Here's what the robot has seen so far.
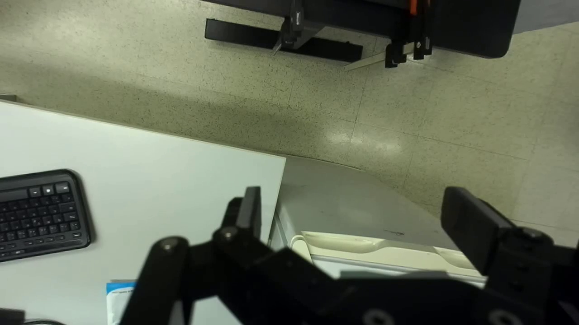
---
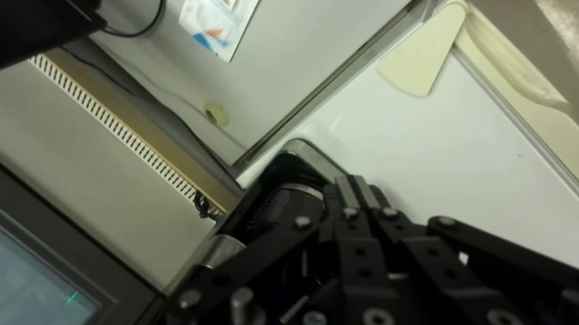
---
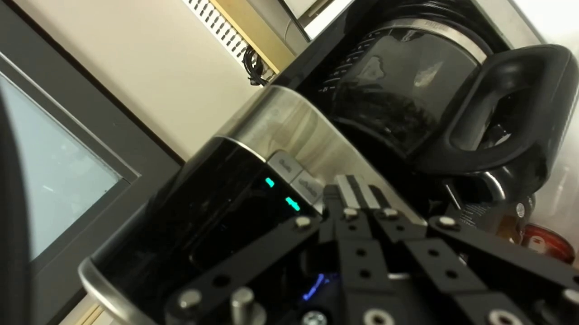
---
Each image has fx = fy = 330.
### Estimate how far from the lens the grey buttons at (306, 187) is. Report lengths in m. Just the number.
0.17

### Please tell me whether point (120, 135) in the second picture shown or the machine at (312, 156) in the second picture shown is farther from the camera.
point (120, 135) in the second picture shown

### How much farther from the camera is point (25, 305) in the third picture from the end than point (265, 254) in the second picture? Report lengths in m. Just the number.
0.61

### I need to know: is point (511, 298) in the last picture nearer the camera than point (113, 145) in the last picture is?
yes

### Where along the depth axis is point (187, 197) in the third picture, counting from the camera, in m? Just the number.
0.16

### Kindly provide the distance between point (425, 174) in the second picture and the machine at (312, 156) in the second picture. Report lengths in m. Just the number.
0.18

